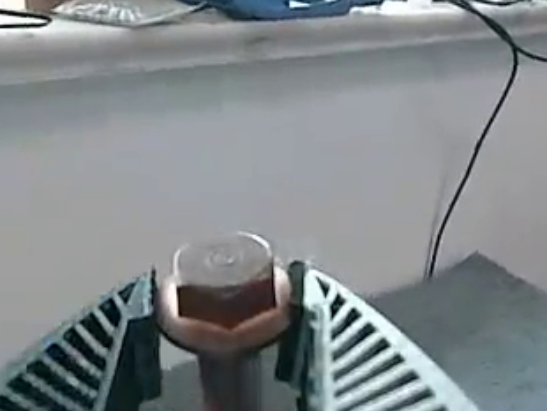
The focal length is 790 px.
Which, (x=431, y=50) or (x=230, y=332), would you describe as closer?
(x=230, y=332)

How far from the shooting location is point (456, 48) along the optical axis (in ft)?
2.225

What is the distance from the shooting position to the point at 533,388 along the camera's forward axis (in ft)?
2.001

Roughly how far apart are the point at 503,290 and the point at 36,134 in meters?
0.480

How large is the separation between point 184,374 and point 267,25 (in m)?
0.271

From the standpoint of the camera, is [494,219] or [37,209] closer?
[37,209]

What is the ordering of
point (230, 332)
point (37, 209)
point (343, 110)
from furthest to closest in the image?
point (343, 110), point (37, 209), point (230, 332)

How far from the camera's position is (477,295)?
29.68 inches

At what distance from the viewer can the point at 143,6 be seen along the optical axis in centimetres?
46.8

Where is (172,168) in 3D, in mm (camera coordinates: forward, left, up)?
(542, 70, 25)

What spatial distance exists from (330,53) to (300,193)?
4.55 inches

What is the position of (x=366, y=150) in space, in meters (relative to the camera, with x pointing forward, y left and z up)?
(0.654, -0.075, 0.045)

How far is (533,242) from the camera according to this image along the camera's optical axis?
0.841 m

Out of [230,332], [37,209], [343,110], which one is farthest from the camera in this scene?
[343,110]

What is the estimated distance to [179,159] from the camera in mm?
544

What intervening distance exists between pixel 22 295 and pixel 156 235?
10.0 centimetres

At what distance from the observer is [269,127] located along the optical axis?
0.582 metres

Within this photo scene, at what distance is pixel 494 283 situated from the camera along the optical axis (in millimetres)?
784

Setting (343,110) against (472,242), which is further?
(472,242)

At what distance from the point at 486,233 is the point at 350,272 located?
173 millimetres

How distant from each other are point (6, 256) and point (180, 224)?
0.127 meters

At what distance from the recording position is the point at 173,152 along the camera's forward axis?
53.9 cm

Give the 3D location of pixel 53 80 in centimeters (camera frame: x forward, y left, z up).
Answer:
(44.6, 12.6, 7.2)
